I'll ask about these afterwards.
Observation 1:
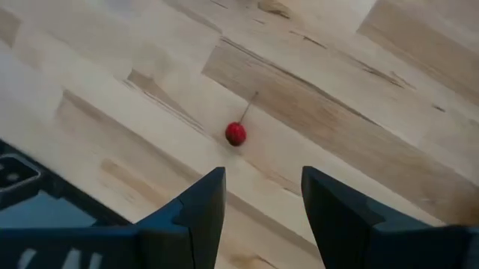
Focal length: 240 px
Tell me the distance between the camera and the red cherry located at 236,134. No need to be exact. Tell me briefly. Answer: Roughly 22 cm from the viewpoint.
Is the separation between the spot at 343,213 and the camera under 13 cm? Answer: yep
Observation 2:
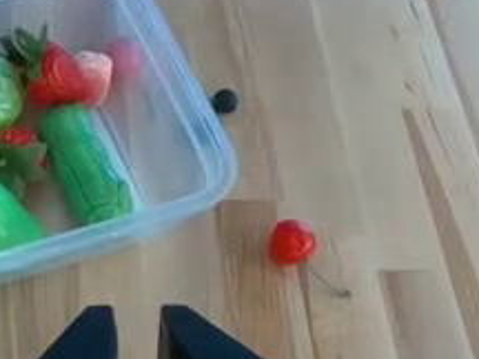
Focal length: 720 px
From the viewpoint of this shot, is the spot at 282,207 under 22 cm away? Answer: nope
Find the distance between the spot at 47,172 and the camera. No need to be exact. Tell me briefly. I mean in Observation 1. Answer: Around 27 cm.
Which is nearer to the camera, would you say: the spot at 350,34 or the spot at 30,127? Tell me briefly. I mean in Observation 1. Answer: It's the spot at 350,34.
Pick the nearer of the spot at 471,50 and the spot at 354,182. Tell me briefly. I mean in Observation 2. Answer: The spot at 354,182, by the look of it.
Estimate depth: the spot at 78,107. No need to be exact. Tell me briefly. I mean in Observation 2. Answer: I'd say 40 cm.
